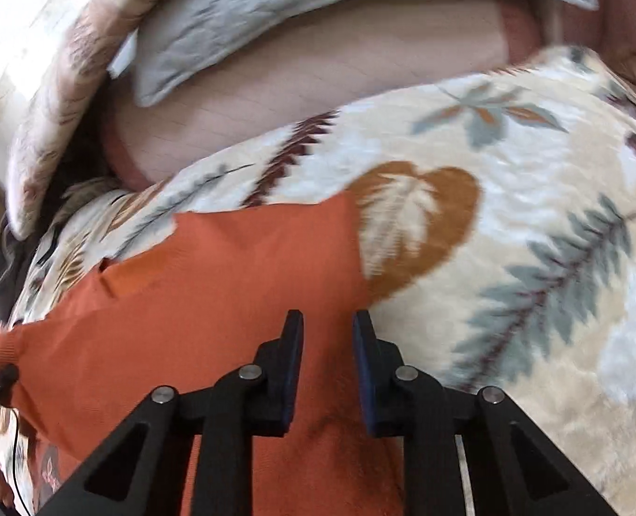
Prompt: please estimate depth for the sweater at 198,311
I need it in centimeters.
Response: Its depth is about 19.6 cm.

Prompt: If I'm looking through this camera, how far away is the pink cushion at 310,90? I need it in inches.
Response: Estimated at 13.3 in.

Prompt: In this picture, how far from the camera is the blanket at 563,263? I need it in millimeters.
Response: Around 130 mm.

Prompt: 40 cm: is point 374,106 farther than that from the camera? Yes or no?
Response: No

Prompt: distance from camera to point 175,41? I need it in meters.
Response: The camera is 0.233 m from point 175,41.

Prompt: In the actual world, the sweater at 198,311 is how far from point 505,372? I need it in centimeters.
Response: Estimated: 20.1 cm.

